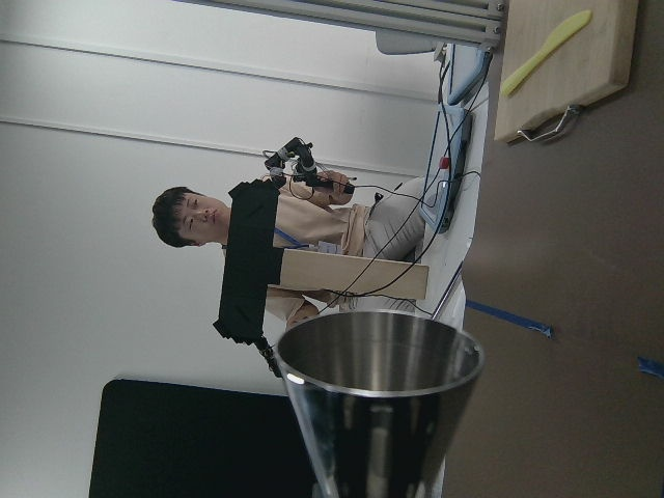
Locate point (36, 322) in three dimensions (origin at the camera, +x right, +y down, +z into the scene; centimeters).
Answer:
(-153.2, 36.5, 249.4)

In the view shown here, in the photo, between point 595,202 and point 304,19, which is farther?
point 304,19

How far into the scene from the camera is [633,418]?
33.7 centimetres

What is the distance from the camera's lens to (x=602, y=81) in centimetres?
39.3

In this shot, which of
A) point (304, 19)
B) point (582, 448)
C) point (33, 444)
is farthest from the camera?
point (33, 444)

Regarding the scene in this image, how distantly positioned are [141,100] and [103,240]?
0.767m

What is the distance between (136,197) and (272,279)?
1.569 metres

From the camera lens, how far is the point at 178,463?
243.4 centimetres

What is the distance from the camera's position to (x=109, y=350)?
8.217ft

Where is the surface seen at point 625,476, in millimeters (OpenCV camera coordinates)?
(207, 159, 338)

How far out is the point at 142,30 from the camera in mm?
2560

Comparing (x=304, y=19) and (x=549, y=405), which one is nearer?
(x=549, y=405)

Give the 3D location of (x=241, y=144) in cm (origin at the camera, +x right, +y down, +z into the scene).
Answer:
(-48.9, -57.4, 258.7)

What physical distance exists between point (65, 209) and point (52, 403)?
1008mm

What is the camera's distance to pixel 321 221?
73.23 inches

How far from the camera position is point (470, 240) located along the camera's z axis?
100.6 cm

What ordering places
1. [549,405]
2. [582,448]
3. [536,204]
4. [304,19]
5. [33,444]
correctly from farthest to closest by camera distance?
[33,444], [304,19], [536,204], [549,405], [582,448]

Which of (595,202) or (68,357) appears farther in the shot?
(68,357)

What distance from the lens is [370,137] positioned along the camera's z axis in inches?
103.93

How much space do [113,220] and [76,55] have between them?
2.938ft

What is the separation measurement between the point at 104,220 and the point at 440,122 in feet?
6.432

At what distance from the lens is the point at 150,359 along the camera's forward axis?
8.246 feet

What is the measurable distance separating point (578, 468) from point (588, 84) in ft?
1.056
